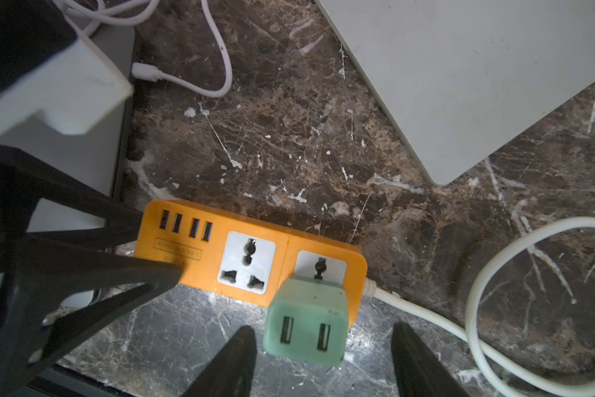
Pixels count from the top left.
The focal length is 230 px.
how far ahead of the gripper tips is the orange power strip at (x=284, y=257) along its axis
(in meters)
The orange power strip at (x=284, y=257): 0.063 m.
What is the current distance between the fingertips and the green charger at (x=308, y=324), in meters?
That's about 0.020 m.
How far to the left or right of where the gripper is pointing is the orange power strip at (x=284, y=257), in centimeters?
That's 2.8 cm left.
